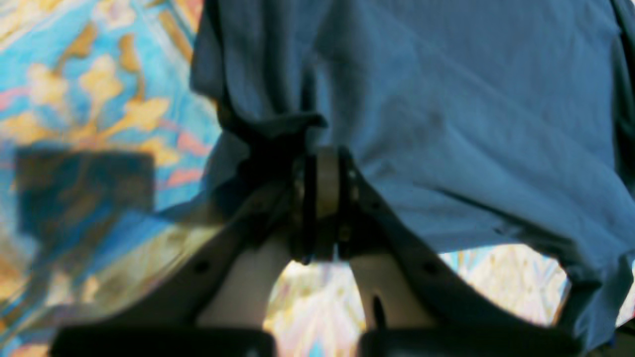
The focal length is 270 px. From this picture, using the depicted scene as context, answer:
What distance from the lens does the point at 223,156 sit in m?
0.13

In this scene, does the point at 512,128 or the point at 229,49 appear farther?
the point at 512,128

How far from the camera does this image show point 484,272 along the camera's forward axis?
21.3 cm

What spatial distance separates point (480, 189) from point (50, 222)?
23.7 cm

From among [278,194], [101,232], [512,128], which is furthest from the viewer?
[512,128]

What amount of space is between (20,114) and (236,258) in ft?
0.34

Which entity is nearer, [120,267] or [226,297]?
[226,297]

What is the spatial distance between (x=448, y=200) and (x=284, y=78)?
0.13 metres

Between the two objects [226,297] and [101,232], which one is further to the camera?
[101,232]

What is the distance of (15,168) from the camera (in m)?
0.10

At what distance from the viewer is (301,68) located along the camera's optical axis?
0.430 feet

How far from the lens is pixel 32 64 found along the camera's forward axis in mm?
96

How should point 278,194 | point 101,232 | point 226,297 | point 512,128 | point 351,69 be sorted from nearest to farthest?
point 226,297 → point 278,194 → point 101,232 → point 351,69 → point 512,128

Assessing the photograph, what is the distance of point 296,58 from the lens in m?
0.13

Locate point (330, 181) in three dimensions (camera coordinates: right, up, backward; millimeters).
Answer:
(3, 0, -94)

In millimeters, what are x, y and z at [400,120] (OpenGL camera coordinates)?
(46, 36, -162)

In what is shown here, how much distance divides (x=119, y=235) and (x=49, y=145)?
4.3cm

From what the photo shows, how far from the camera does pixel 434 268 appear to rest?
0.07 m

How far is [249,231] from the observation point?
7.5cm

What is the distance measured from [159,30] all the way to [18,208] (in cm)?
8.8

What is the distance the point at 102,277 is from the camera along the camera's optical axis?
0.12 m

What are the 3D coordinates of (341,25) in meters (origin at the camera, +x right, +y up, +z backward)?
(0.010, 0.079, -0.136)

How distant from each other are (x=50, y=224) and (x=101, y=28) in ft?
0.26
